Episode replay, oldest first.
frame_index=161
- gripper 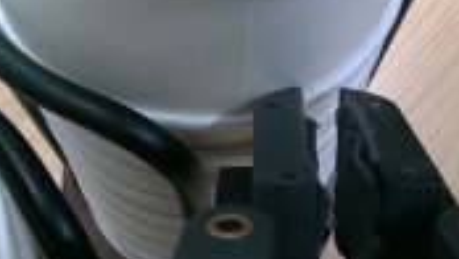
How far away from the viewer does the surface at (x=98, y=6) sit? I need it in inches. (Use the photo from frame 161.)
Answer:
It's roughly 3.4 inches from the lens.
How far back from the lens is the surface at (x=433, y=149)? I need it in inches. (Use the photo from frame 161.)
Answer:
9.6 inches or so.
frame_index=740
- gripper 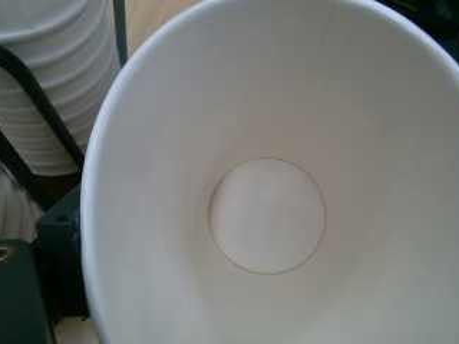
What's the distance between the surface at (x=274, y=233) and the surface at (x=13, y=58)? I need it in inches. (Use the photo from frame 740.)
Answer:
They're about 4.9 inches apart.
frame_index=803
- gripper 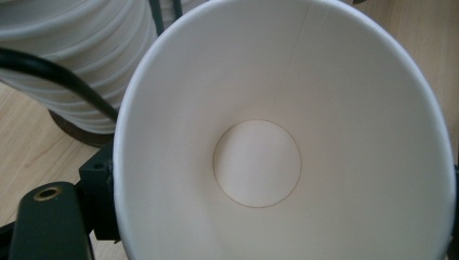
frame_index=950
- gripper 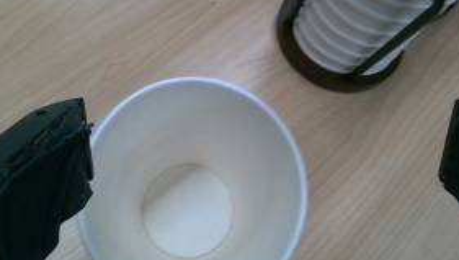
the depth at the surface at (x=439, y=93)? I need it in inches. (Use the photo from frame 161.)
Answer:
10.1 inches from the camera.
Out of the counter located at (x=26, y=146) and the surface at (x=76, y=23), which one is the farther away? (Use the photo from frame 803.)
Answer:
The counter located at (x=26, y=146), it's more distant.
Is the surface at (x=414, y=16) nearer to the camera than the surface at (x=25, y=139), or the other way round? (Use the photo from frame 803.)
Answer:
Should be the surface at (x=25, y=139).
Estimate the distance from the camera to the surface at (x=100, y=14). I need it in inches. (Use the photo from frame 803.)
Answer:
Around 3.5 inches.
